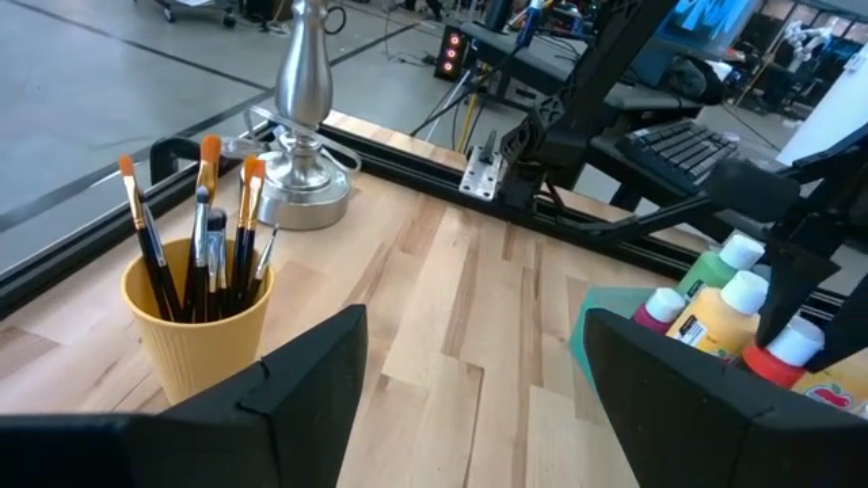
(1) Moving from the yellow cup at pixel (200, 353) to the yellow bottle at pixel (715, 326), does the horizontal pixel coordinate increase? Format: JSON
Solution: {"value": "yes"}
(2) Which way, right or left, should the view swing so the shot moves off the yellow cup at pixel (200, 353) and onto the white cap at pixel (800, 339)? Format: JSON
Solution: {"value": "right"}
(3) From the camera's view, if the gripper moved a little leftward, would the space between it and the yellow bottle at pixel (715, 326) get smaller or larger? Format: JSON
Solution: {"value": "larger"}
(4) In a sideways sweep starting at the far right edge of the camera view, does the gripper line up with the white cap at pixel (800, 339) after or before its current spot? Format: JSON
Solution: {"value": "before"}
